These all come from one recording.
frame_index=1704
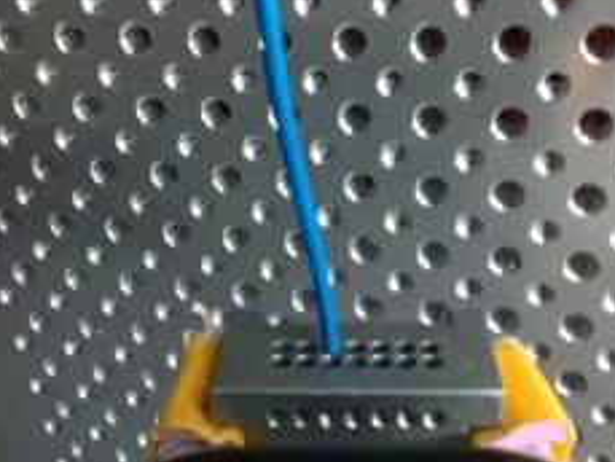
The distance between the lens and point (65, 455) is 32.4 cm.
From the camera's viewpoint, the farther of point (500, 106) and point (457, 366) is point (500, 106).
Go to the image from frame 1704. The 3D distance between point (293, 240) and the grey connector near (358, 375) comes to 12.1 cm.
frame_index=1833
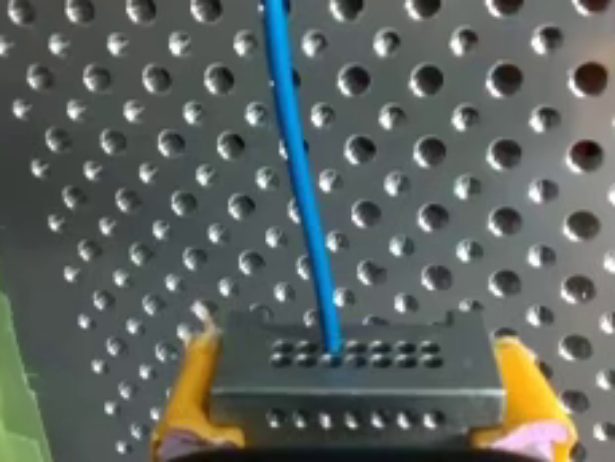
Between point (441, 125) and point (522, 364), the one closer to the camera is point (522, 364).
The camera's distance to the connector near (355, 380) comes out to 12.1 cm.
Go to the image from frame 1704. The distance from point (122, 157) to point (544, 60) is 12.4 cm.
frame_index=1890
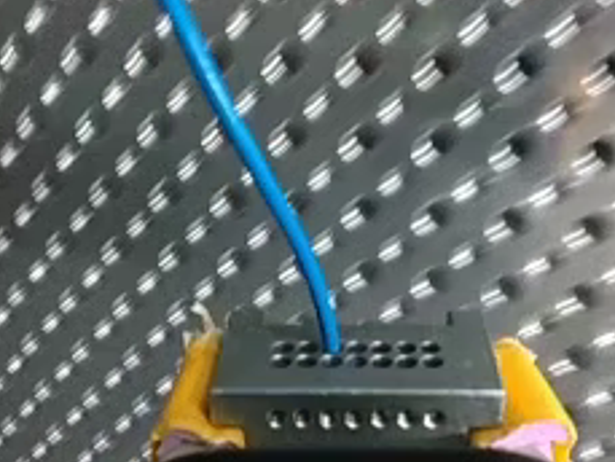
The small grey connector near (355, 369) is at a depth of 12.4 cm.
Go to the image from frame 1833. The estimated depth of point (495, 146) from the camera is 21.5 cm.
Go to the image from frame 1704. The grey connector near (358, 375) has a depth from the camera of 12.0 cm.
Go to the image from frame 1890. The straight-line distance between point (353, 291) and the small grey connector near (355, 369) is 11.2 cm.
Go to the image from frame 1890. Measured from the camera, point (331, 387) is 12.0 cm away.
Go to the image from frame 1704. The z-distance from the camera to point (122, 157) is 24.3 cm.
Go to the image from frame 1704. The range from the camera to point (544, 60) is 19.2 cm.
